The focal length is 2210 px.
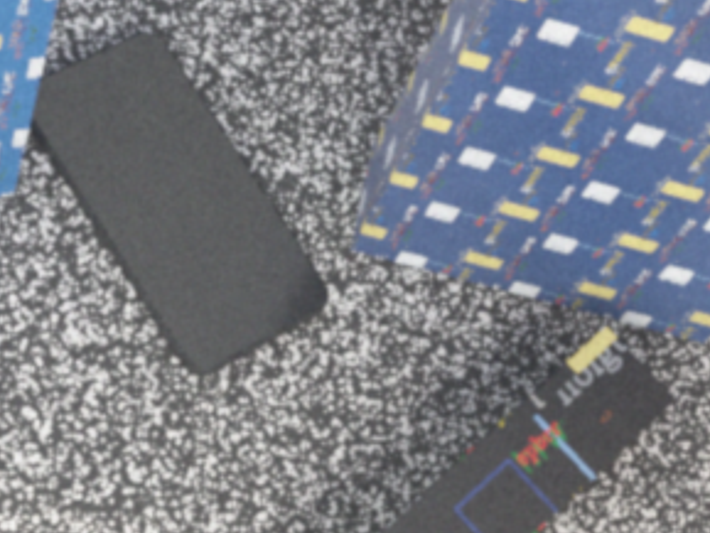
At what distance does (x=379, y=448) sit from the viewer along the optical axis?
0.978 meters

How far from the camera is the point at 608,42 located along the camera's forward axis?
815 mm

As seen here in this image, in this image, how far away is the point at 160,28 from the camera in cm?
103.4

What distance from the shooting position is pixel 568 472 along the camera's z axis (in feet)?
3.118

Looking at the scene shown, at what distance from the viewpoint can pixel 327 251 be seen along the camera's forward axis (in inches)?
39.73

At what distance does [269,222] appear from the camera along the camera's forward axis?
999 mm
